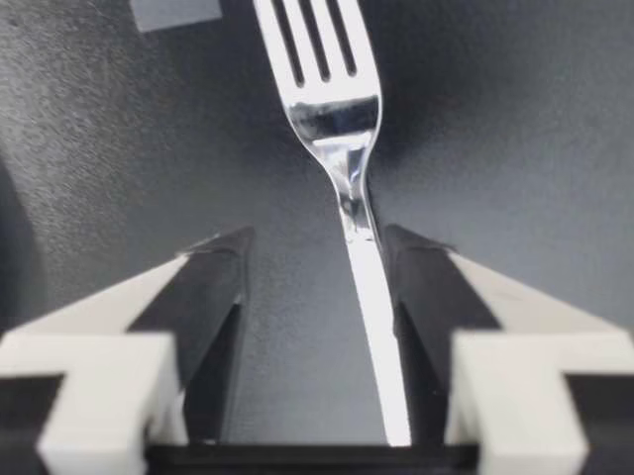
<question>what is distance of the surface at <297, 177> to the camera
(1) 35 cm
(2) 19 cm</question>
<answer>2</answer>
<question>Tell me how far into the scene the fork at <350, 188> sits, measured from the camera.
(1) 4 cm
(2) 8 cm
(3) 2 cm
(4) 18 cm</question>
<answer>4</answer>
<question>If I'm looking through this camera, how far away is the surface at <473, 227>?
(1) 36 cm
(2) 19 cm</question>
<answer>2</answer>
